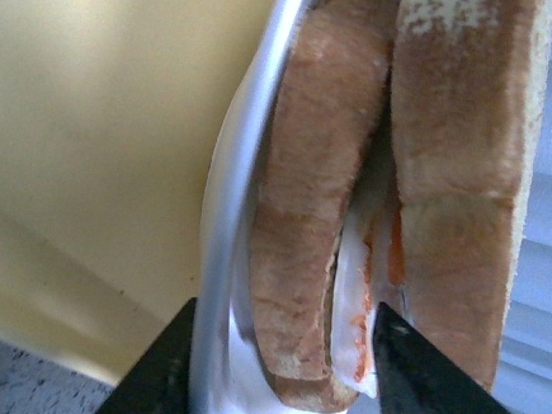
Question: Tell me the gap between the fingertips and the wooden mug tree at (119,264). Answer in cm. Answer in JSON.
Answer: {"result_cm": null}

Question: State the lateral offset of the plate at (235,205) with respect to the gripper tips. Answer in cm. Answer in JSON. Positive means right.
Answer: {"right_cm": -0.9}

